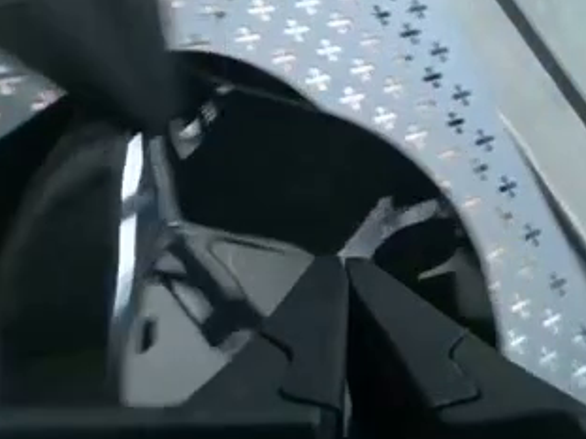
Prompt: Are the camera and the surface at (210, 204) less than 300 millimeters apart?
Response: Yes.

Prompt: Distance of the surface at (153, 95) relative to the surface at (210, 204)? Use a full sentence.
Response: The Euclidean distance from the surface at (210, 204) to the surface at (153, 95) measures 39 millimeters.

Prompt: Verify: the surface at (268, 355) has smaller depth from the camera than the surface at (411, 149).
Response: Yes.

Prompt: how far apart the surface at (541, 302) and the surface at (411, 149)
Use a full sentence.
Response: The real-world distance between the surface at (541, 302) and the surface at (411, 149) is approximately 58 millimeters.

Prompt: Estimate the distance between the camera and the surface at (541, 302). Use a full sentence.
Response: Measured from the camera, the surface at (541, 302) is 180 millimeters away.

